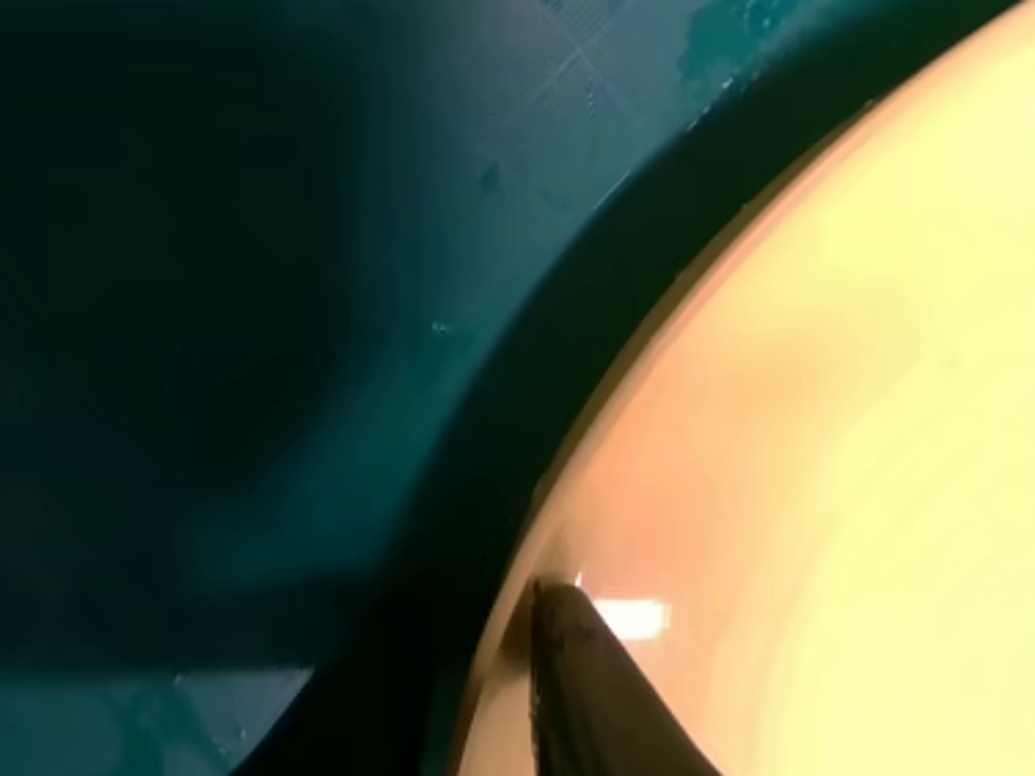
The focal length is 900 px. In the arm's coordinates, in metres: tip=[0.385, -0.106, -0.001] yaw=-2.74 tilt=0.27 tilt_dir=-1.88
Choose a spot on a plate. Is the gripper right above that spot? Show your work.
Plate: at (973, 364)
Going straight down, the gripper lands at: (473, 626)
Error right in the picture ≈ 0.058 m
Error up in the picture ≈ 0.026 m
Picture right, in the arm's axes = (cos(yaw), sin(yaw)) = (cos(-2.74), sin(-2.74)) = (-0.920, -0.391)
Picture up, in the arm's axes = (-sin(yaw), cos(yaw)) = (0.391, -0.920)
Move = error right * picture right + error up * picture up = 0.058 * (-0.920, -0.391) + 0.026 * (0.391, -0.920) = (-0.043, -0.047) m
New position = tip + move = (0.385, -0.106) + (-0.043, -0.047) = (0.342, -0.153) m
Length of the move = sqrt((-0.043)^2 + (-0.047)^2) = 0.064 m
Lined up (within 0.02 m)? 0.064 >= 0.02, so no
